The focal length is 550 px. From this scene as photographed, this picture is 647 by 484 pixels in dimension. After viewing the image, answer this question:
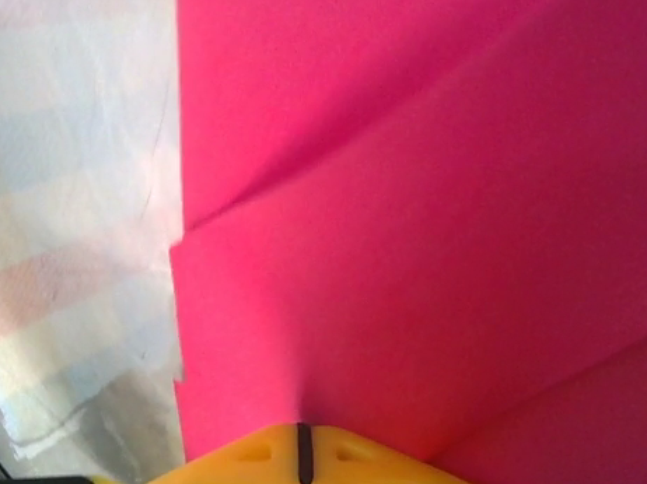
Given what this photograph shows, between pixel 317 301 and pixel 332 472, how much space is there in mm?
23

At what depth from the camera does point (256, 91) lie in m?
0.07

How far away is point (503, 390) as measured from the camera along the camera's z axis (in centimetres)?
6.4

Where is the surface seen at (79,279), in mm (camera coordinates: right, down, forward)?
(-64, 10, 141)

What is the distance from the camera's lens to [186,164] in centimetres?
8.9

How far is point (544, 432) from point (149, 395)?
0.344 ft

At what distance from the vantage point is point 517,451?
6.6 centimetres

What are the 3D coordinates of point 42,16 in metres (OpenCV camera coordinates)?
(-0.053, -0.043, 0.102)

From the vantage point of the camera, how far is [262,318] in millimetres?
90

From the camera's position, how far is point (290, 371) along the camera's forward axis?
91 millimetres

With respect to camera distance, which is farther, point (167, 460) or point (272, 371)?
point (167, 460)

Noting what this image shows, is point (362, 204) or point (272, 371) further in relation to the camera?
point (272, 371)

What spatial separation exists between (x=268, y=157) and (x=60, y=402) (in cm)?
17.2

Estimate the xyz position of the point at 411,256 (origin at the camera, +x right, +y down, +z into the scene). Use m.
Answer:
(0.010, 0.002, 0.065)

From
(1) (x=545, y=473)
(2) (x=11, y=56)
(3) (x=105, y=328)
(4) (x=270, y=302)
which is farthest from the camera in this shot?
(3) (x=105, y=328)

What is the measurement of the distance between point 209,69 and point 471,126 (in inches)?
1.55

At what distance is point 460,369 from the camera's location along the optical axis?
0.220 ft

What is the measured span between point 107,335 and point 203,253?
0.06 metres

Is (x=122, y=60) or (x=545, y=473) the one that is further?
(x=122, y=60)

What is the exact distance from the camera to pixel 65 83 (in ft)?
0.35

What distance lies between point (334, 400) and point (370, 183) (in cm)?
3.8

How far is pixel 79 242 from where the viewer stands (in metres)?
0.13

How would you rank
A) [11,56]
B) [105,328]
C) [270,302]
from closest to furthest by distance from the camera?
[270,302] → [11,56] → [105,328]
